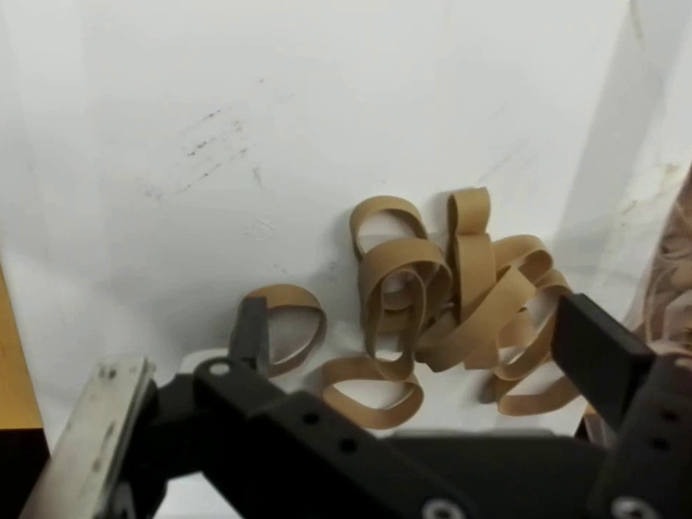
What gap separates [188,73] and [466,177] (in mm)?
111

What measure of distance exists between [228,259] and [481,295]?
0.342ft

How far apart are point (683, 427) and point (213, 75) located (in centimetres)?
16.5

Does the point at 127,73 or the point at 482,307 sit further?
the point at 482,307

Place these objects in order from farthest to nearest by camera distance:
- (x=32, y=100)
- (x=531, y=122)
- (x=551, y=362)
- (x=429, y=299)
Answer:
(x=551, y=362) > (x=429, y=299) > (x=531, y=122) > (x=32, y=100)

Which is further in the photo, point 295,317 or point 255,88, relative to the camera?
point 295,317

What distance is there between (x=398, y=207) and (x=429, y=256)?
0.02 m

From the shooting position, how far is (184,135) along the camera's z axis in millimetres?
191

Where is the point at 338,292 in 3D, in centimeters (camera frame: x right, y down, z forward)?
(-0.3, 1.4, 23.0)

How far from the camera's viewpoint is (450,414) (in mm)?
272

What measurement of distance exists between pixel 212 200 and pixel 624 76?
0.16 meters

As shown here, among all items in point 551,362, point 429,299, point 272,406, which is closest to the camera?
point 272,406

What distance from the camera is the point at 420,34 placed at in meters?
0.18

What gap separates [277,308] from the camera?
0.23 metres

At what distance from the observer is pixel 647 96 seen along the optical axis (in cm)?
19.8

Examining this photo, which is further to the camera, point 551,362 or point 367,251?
point 551,362

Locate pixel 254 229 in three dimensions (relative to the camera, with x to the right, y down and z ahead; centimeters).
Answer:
(-3.7, -1.2, 21.1)

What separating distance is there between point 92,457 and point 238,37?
14.2 centimetres

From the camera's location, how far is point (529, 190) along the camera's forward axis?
0.21 metres

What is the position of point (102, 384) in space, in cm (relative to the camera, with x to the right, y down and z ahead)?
(-5.0, 2.6, 10.7)

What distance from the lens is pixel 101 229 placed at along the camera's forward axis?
0.669 feet

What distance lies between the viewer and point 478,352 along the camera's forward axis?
0.811 feet

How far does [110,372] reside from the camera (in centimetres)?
11.1
